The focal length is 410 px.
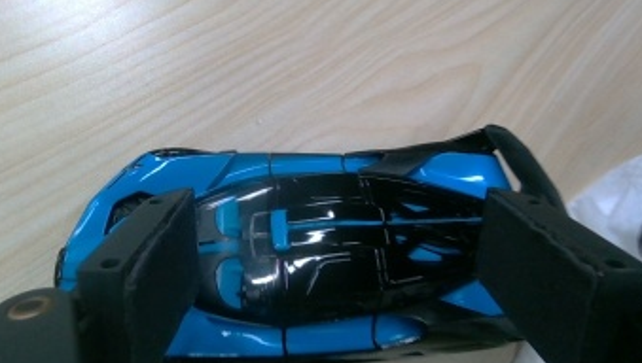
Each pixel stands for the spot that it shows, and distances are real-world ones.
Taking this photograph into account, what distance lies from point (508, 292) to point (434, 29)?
16.7 centimetres

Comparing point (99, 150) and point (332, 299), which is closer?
point (332, 299)

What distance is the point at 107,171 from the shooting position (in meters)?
0.14

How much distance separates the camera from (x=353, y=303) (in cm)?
10.9

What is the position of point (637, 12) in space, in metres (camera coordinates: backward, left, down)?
(-0.254, -0.186, -0.100)

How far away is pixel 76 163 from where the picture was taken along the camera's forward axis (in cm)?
14.4

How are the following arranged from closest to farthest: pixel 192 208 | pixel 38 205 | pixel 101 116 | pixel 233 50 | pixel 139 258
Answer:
pixel 139 258
pixel 192 208
pixel 38 205
pixel 101 116
pixel 233 50

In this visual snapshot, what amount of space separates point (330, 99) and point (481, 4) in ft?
0.38

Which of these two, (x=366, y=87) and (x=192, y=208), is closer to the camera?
(x=192, y=208)

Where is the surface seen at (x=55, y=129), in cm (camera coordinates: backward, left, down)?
(-14.9, 10.0, -2.0)

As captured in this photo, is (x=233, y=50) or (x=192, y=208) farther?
(x=233, y=50)

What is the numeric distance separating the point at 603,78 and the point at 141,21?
229mm

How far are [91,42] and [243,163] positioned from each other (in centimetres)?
10.1

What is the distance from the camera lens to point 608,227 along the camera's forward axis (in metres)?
0.17

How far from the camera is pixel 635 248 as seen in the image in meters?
0.17

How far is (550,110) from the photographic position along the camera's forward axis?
20.0cm

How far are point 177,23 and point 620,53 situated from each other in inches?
9.13

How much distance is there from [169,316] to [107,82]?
0.401ft

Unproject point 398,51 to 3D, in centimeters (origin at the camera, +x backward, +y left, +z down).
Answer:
(-20.1, -3.7, -6.2)

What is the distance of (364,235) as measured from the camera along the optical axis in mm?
112

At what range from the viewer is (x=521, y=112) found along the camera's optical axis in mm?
196

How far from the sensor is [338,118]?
0.575 feet

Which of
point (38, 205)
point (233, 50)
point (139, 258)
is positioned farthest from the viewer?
point (233, 50)
